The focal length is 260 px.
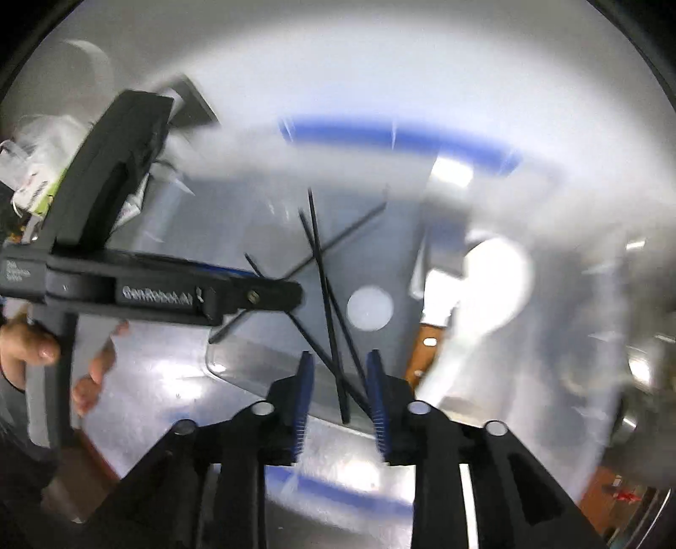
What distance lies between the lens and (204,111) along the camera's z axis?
0.238m

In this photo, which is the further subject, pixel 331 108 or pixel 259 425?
pixel 331 108

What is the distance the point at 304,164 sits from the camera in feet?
0.968

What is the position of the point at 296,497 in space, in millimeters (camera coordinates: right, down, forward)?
(-39, 218, 210)

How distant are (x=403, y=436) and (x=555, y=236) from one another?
305 mm

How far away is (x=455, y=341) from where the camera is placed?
18.1 centimetres

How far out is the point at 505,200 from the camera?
0.219 m

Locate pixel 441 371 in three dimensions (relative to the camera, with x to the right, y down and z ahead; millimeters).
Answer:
(81, 61, 178)

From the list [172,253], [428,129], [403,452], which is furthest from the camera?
[172,253]

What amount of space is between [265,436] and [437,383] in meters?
0.148

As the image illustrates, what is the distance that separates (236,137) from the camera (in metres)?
0.284

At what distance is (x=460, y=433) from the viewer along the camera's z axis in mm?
64

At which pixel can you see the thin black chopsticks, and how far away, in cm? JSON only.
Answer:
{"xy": [328, 304], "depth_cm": 26.3}

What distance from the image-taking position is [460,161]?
20.4cm

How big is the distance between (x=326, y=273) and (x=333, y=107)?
0.554 ft

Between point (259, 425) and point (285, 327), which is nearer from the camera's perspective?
point (259, 425)

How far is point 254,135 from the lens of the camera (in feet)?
0.892

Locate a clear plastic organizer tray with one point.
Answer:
(237,363)

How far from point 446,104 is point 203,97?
0.876ft

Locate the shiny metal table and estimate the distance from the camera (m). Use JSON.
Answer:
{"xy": [169, 380], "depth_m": 0.276}
